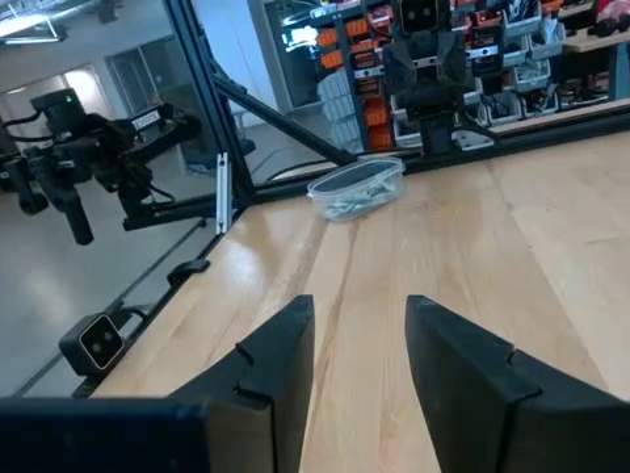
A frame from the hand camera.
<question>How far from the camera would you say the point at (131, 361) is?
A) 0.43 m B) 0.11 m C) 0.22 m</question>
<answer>A</answer>
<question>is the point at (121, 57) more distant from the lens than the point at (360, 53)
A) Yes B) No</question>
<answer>A</answer>
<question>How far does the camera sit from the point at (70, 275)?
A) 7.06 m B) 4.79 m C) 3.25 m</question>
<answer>C</answer>
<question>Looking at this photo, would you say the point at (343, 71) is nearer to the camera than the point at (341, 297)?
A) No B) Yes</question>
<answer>A</answer>
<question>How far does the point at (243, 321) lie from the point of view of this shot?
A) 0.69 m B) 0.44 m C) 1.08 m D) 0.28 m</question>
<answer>B</answer>
